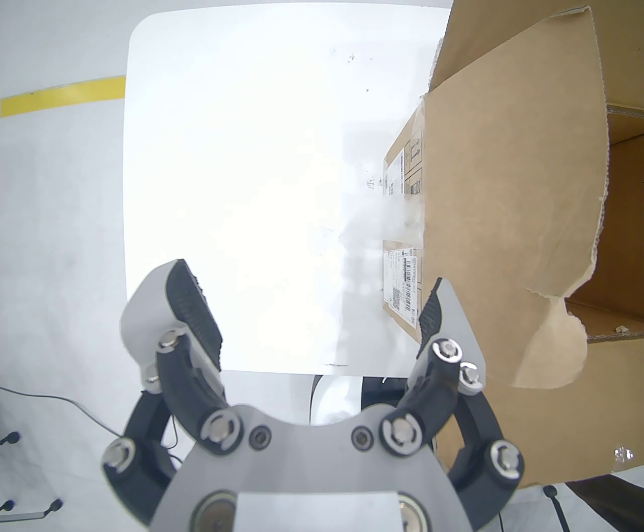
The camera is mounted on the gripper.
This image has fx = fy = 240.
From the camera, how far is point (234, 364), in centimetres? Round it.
41

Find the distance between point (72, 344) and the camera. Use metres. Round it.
1.04

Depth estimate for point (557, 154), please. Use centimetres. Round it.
12

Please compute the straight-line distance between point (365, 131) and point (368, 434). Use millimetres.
404

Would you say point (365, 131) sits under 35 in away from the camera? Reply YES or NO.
YES

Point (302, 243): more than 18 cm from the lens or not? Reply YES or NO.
YES

